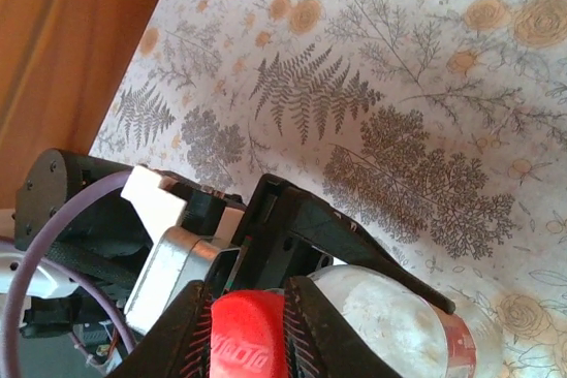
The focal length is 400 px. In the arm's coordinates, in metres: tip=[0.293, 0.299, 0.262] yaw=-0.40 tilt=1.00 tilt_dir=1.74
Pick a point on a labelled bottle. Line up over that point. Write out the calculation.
Labelled bottle: at (387, 323)
Spot straight below the gripper: (276, 295)
Offset right in the image ≈ 0.002 m
Offset up in the image ≈ -0.010 m
Image right, in the arm's axes = (cos(yaw), sin(yaw)) = (cos(-0.40), sin(-0.40)) = (0.921, -0.389)
Image up, in the arm's axes = (-sin(yaw), cos(yaw)) = (0.389, 0.921)
Move = offset right × image right + offset up × image up = 0.002 × (0.921, -0.389) + (-0.010) × (0.389, 0.921) = (-0.002, -0.010) m
Goal = tip + move = (0.293, 0.299) + (-0.002, -0.010) = (0.291, 0.289) m
Distance to move = √((-0.002)² + (-0.010)²) = 0.010 m
Lined up to begin with (within 0.02 m)? 0.010 < 0.02, so yes
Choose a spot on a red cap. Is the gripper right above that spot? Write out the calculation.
Red cap: at (248, 350)
Spot straight below the gripper: (276, 295)
Offset right in the image ≈ -0.005 m
Offset up in the image ≈ -0.013 m
Image right, in the arm's axes = (cos(yaw), sin(yaw)) = (cos(-0.40), sin(-0.40)) = (0.921, -0.389)
Image up, in the arm's axes = (-sin(yaw), cos(yaw)) = (0.389, 0.921)
Move = offset right × image right + offset up × image up = -0.005 × (0.921, -0.389) + (-0.013) × (0.389, 0.921) = (-0.010, -0.010) m
Goal = tip + move = (0.293, 0.299) + (-0.010, -0.010) = (0.283, 0.289) m
Distance to move = √((-0.010)² + (-0.010)²) = 0.014 m
Lined up (within 0.02 m)? 0.014 < 0.02, so yes
